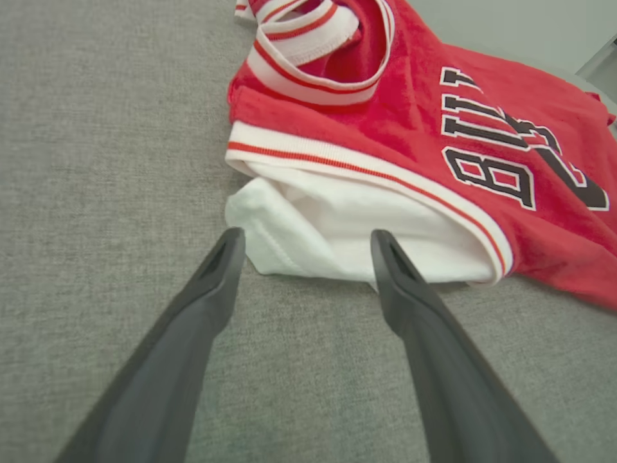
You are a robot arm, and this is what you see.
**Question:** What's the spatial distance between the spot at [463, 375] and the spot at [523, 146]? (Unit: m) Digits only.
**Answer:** 0.197

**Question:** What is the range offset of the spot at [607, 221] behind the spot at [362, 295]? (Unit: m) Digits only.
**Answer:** 0.083

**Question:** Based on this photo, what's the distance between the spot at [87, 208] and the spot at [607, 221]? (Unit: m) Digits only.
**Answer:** 0.327

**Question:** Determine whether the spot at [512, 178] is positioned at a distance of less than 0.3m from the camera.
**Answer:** Yes.

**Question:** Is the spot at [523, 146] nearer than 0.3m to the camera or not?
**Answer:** Yes.

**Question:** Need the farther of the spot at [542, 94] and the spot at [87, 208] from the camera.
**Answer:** spot at [542, 94]

